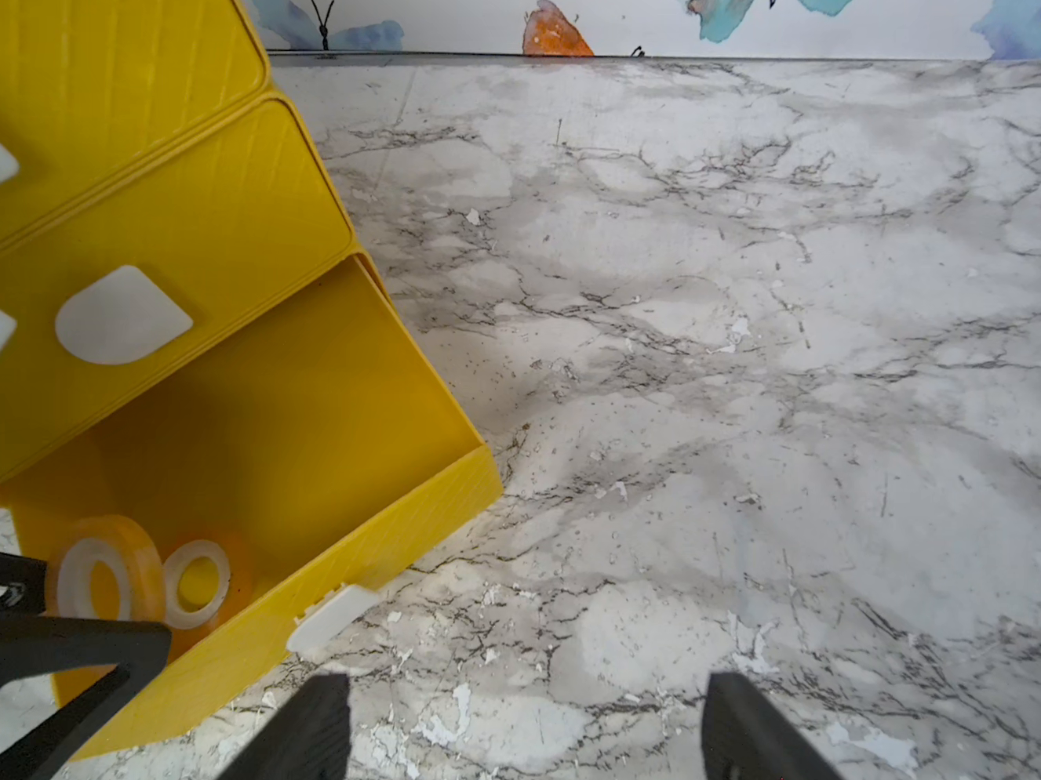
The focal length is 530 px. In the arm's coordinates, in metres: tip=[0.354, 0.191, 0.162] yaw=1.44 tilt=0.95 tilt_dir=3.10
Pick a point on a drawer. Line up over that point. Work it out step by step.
Drawer: pixel (274, 429)
Where the gripper would land: (551, 706)
Offset right in the image ≈ -0.151 m
Offset up in the image ≈ 0.125 m
Image right, in the arm's axes = (cos(yaw), sin(yaw)) = (cos(1.44), sin(1.44)) = (0.130, 0.991)
Image up, in the arm's axes = (-sin(yaw), cos(yaw)) = (-0.991, 0.130)
Move = offset right × image right + offset up × image up = -0.151 × (0.130, 0.991) + 0.125 × (-0.991, 0.130) = (-0.144, -0.133) m
Goal = tip + move = (0.354, 0.191) + (-0.144, -0.133) = (0.210, 0.058) m
Distance to move = √((-0.144)² + (-0.133)²) = 0.196 m
Lined up before moving (within 0.02 m)? 0.196 ≥ 0.02, so no
